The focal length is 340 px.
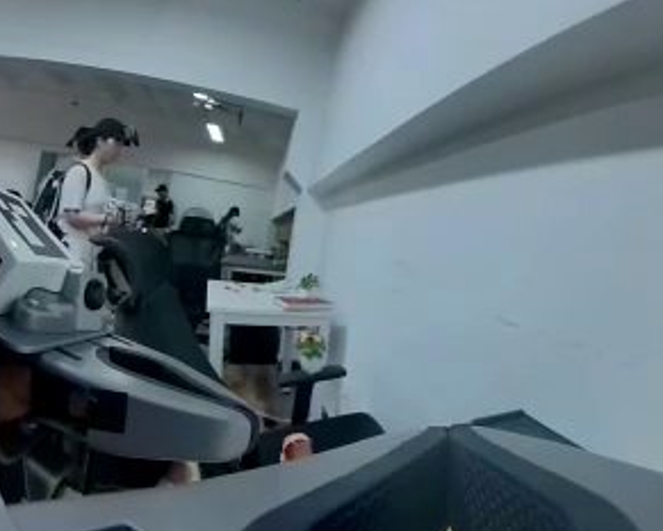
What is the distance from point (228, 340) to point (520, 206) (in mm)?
2406

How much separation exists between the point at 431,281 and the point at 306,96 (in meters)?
2.089

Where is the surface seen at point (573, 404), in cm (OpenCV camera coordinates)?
(38.7, 24.6, 46.4)

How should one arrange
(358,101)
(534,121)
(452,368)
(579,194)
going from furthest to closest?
(358,101), (452,368), (534,121), (579,194)

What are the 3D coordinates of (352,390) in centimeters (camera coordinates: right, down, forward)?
(7.2, 55.7, 154.0)

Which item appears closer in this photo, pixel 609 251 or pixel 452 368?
pixel 609 251

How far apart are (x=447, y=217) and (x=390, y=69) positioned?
634mm

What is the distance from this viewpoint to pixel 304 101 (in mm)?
2534

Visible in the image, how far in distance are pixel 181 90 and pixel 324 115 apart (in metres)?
1.082

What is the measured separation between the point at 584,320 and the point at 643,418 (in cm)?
18.7

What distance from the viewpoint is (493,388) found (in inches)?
26.27

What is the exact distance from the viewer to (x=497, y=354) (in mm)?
666

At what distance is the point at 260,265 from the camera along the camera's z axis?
11.931 ft

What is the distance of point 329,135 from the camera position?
205.8 cm

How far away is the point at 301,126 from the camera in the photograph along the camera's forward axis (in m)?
2.545

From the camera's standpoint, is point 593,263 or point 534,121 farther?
point 534,121

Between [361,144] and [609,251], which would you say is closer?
[609,251]

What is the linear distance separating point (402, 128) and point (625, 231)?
728 millimetres

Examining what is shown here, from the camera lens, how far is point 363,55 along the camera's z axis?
1635 millimetres

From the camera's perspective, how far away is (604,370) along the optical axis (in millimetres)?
413

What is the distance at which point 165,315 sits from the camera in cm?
84.0

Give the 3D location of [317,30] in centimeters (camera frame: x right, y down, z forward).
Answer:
(-21.6, -182.0, 251.8)

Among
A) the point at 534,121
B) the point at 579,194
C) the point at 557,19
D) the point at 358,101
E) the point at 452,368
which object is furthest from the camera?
the point at 358,101
